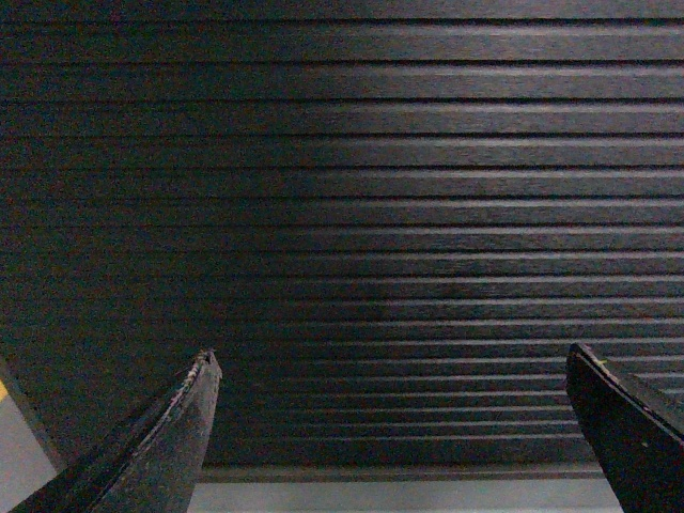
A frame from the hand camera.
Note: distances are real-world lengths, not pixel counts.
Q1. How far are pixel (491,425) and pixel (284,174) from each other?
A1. About 0.290 meters.

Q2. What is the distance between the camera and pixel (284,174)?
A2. The camera is 0.287 meters from pixel (284,174).

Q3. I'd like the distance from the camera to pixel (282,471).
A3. Its depth is about 0.429 meters.

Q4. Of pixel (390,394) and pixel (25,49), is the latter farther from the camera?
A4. no

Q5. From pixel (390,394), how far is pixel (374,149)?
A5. 0.204 meters or so.

